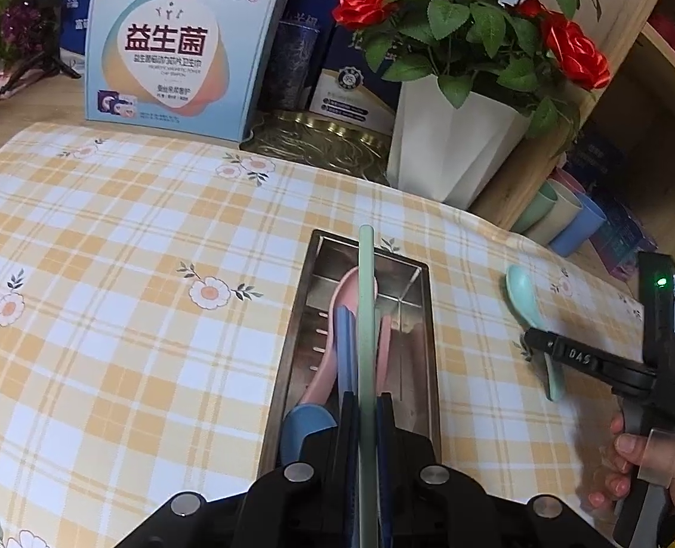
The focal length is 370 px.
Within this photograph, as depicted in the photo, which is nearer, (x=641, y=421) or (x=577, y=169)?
(x=641, y=421)

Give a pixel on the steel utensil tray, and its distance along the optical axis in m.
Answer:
[424,341], 0.242 m

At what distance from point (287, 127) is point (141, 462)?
0.51 meters

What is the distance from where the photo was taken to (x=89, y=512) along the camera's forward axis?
0.13 m

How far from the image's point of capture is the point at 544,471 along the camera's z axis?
226 mm

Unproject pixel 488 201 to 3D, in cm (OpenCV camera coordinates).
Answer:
(20.3, -10.3, 46.5)

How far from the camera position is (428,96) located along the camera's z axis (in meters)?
0.35

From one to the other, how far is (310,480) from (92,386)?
0.19 m

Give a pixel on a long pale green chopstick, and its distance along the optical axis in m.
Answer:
[365,329], 0.145 m

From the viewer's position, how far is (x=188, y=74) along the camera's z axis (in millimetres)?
405

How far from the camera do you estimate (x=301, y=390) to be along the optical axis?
20.8cm

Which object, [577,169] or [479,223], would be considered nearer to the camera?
[479,223]

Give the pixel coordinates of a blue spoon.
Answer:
[305, 427]

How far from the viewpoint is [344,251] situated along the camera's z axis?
28.5 centimetres

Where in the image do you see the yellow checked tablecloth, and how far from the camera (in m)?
(88, 299), 0.222 m

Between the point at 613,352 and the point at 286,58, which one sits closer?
the point at 613,352

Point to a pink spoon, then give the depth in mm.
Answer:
[347,293], 260 mm

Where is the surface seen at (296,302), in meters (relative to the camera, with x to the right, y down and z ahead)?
(-0.025, 0.017, 0.224)

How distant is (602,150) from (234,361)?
0.79m

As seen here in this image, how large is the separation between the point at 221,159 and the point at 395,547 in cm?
40.5

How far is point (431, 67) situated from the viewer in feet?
1.03

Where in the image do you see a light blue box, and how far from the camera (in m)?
[171,61], 0.390 m

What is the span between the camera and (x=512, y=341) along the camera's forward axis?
321 mm
